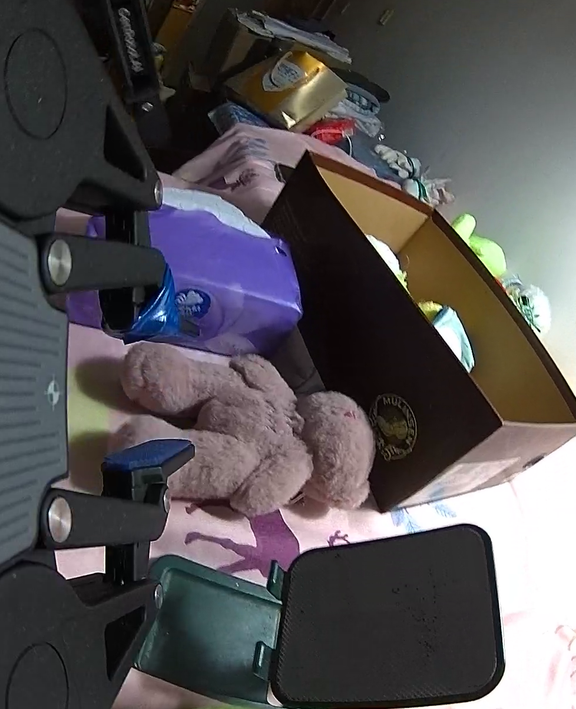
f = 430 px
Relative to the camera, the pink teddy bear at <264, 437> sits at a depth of 231mm.
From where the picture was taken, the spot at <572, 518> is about 423mm away.
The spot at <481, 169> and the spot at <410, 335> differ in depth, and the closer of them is the spot at <410, 335>.
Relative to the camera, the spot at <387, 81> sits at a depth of 1297mm.
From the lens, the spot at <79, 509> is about 61mm away.
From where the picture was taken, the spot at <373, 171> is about 933mm away.
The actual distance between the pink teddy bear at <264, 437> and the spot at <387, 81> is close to 1506mm.
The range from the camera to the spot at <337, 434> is 240mm.
